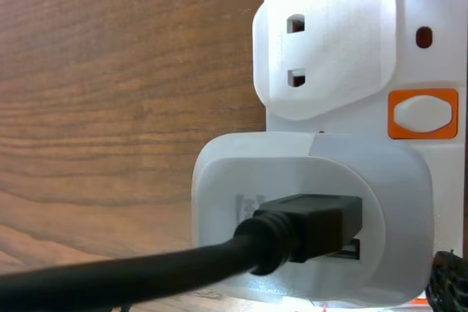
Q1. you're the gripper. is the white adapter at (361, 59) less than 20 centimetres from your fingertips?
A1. yep

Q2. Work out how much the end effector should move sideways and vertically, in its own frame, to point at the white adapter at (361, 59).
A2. right: 3.2 centimetres; up: 6.3 centimetres

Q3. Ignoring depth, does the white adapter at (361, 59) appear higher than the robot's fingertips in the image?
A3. yep

